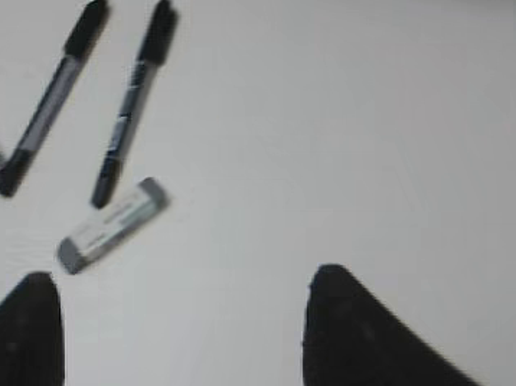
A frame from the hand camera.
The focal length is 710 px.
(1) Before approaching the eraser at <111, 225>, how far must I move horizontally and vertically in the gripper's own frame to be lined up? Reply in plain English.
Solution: It's 3.3 cm left and 9.0 cm down.
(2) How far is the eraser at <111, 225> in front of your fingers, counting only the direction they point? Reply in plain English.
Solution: It's 20.4 cm.
